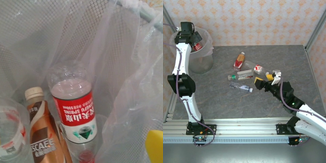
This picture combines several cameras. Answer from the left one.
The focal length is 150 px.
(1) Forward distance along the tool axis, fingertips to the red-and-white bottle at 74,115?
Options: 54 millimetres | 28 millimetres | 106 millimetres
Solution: 106 millimetres
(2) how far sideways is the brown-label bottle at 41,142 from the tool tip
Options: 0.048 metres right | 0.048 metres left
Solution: 0.048 metres left
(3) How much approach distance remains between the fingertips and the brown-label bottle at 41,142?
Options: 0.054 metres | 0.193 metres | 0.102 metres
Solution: 0.102 metres
